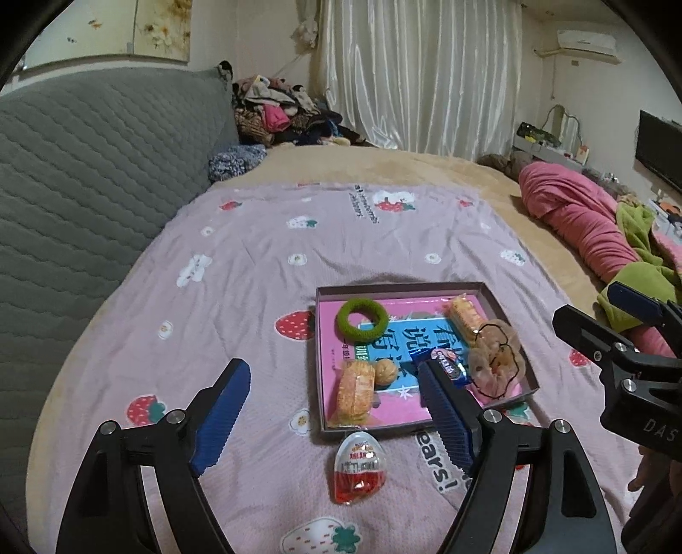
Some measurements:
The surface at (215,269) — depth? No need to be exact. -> Looking through the camera, the surface at (215,269) is about 47cm away.
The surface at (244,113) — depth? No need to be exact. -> Looking through the camera, the surface at (244,113) is about 133cm away.
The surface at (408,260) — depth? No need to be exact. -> Looking through the camera, the surface at (408,260) is about 51cm away.
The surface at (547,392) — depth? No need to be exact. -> Looking through the camera, the surface at (547,392) is about 28cm away.
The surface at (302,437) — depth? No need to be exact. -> Looking through the camera, the surface at (302,437) is about 27cm away.
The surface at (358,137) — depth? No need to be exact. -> Looking through the camera, the surface at (358,137) is about 185cm away.
